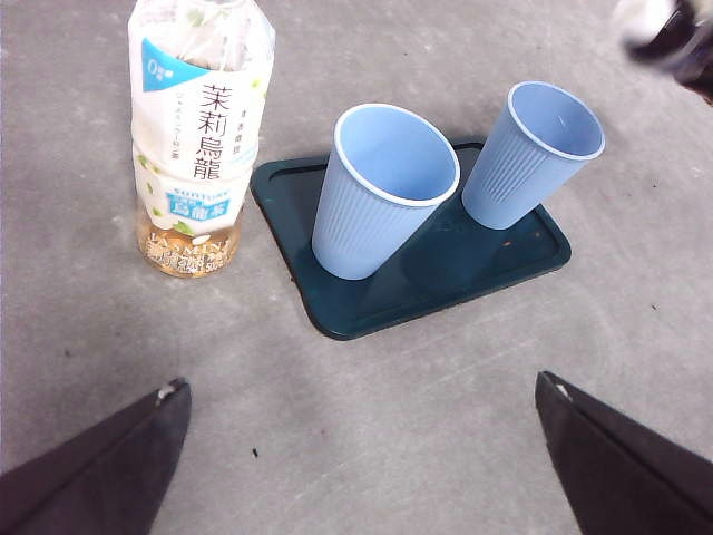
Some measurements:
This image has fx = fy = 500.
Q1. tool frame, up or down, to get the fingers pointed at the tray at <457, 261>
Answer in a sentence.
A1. Move the gripper down.

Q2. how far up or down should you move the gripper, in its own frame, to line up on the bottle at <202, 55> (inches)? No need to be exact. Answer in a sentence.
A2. That's 3 in up, gripper frame.

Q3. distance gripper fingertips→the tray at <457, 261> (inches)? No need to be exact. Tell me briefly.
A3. Roughly 13 in.

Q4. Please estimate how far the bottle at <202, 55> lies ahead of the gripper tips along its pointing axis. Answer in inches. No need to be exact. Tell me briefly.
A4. Around 5 in forward.

